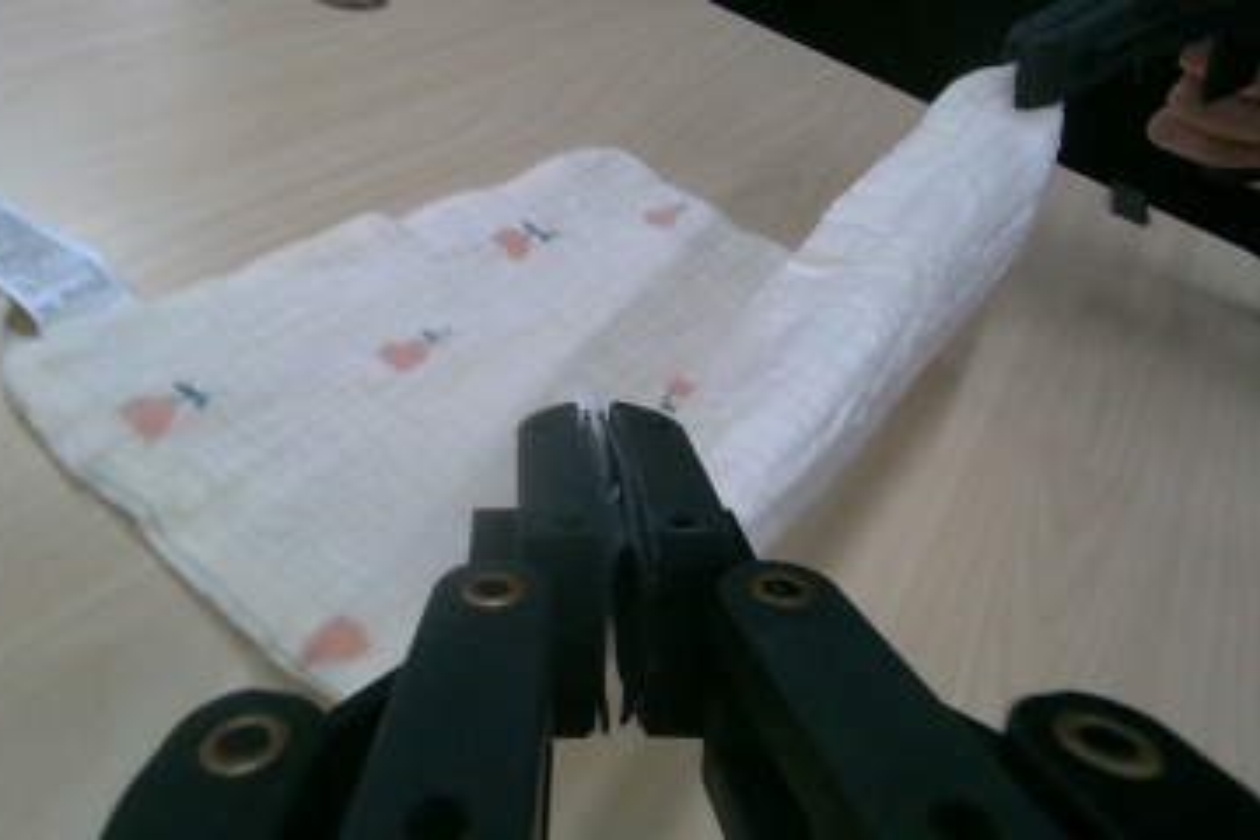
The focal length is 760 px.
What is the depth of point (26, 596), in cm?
17.8
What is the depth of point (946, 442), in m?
0.279
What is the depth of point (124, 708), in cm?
16.7
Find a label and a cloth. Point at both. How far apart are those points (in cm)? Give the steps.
Label: pixel (22, 257), depth ≈ 25.0 cm
Cloth: pixel (288, 407), depth ≈ 23.1 cm
Gap in the image plane ≈ 10.7 cm
Depth gap = 25.0 − 23.1 = 1.9 cm
Straight-line distance = √(gap in the image plane² + depth gap²) = √(10.7² + 1.9²) = 10.9 cm
